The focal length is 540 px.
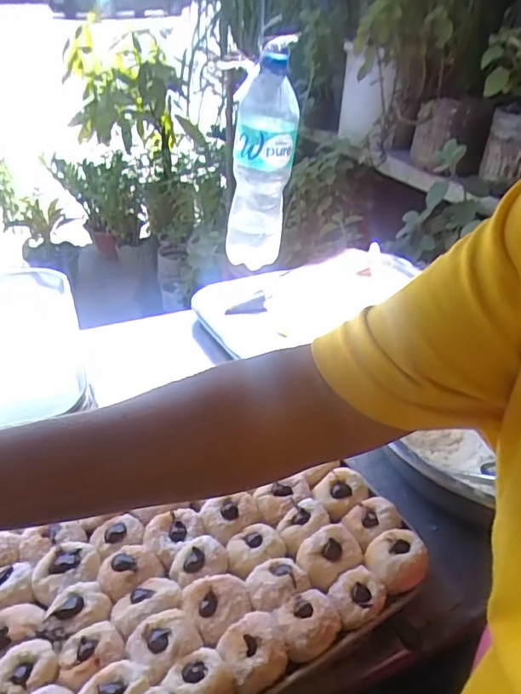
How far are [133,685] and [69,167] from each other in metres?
2.666

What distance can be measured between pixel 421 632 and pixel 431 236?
4.388 ft

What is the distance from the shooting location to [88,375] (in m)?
0.824

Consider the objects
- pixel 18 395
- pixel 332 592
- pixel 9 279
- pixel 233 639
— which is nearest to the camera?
pixel 233 639

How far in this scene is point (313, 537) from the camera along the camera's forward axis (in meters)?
0.443

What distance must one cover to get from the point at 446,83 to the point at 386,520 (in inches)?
55.19

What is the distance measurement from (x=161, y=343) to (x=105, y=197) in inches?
83.20

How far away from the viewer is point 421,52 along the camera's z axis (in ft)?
4.607

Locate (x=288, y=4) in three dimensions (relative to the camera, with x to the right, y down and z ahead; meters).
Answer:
(0.124, -1.534, 2.408)

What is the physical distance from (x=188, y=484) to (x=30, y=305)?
0.525m

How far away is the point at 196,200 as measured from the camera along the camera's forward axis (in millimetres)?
2778

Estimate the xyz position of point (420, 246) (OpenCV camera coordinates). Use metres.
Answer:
(0.479, -0.301, 1.605)

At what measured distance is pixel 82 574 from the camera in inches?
16.41

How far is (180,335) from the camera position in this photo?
0.863m

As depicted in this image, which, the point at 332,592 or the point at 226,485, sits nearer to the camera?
the point at 226,485

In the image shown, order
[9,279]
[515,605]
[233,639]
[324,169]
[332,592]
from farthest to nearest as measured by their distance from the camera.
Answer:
[324,169], [9,279], [332,592], [233,639], [515,605]

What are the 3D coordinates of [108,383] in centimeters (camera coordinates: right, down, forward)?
(-24.0, 5.7, 84.9)

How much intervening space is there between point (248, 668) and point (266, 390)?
0.676 feet

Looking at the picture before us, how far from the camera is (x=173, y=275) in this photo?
2.539 meters

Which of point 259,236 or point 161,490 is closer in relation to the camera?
point 161,490

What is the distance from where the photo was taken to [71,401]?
2.725 ft

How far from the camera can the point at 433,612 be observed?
45.0 centimetres

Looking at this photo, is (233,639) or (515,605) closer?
(515,605)
